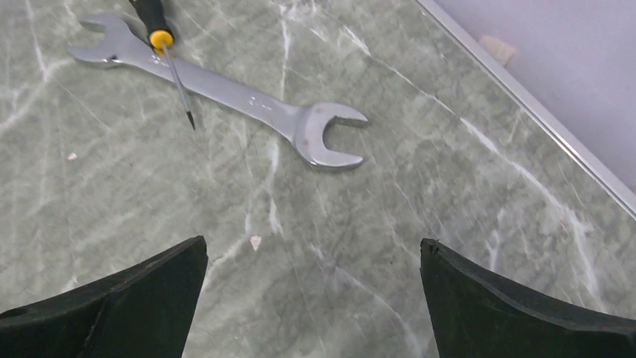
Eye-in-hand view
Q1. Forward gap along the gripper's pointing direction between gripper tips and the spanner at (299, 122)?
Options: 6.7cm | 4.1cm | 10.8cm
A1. 10.8cm

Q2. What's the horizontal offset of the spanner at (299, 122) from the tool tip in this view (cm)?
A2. 1.1cm left.

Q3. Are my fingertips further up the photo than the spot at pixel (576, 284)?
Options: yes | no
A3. yes

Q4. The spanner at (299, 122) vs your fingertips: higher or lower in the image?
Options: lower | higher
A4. higher

